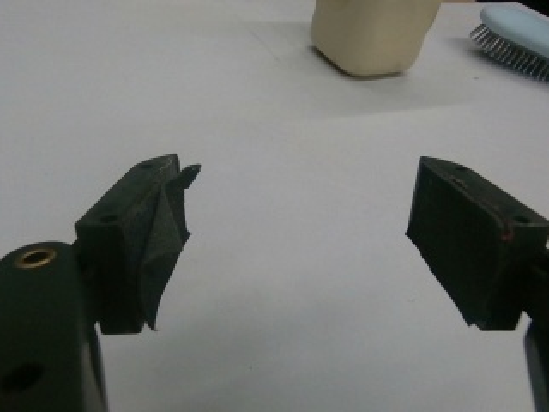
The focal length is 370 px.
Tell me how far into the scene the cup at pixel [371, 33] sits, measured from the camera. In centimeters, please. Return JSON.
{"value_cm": 28.4}
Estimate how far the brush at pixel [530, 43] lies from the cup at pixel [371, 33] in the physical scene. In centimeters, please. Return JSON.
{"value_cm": 20.2}
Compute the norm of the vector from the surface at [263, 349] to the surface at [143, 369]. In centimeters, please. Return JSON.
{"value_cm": 4.3}
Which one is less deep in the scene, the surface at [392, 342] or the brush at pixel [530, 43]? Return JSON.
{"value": "surface at [392, 342]"}
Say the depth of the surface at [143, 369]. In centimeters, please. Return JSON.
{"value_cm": 12.8}
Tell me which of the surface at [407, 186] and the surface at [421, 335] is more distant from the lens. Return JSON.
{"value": "surface at [407, 186]"}
